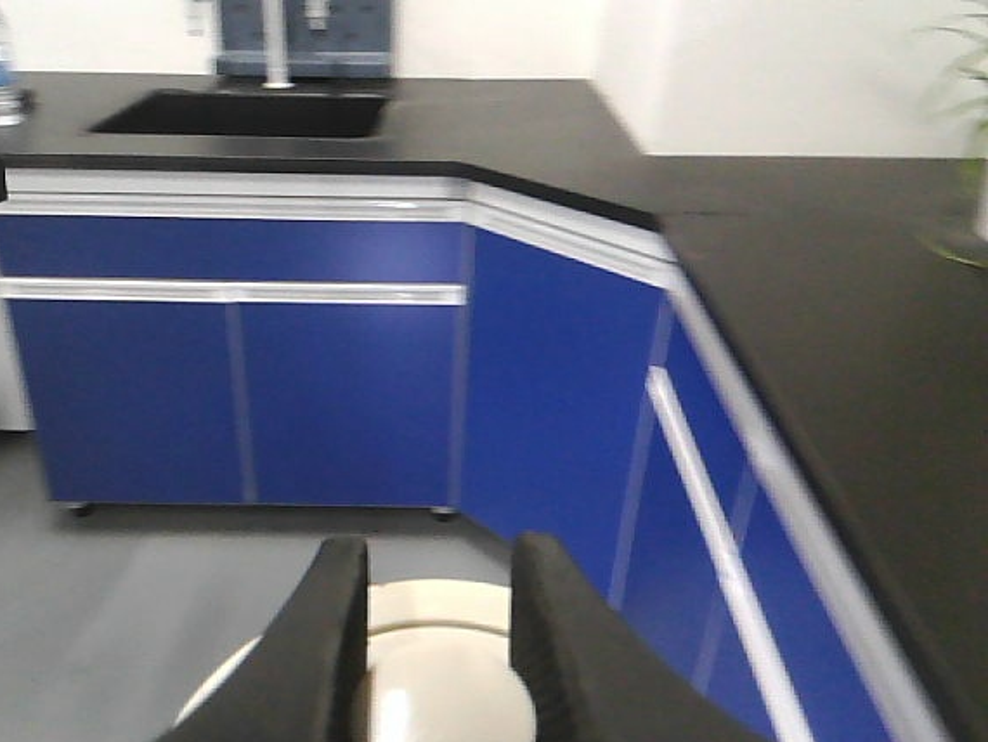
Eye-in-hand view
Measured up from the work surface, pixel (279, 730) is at eleven inches.
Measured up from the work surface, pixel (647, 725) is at eleven inches.
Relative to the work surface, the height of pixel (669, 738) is eleven inches.
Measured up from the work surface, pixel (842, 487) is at zero inches.
